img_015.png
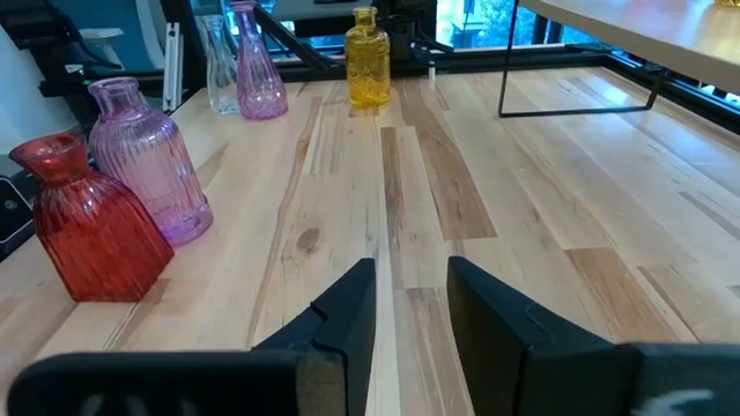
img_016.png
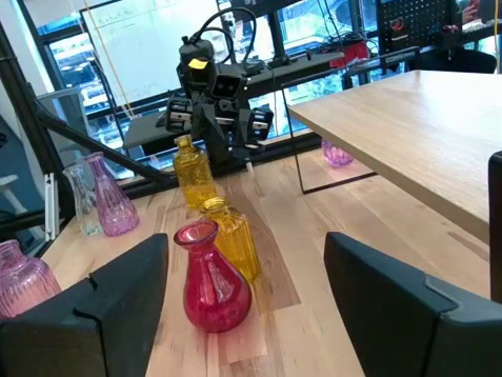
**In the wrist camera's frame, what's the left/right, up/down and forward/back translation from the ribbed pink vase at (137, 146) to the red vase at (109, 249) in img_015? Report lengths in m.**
left by 0.006 / down by 0.072 / back by 0.020

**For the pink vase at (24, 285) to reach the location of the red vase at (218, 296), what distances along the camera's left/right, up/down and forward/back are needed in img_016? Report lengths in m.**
right by 0.193 / down by 0.002 / back by 0.024

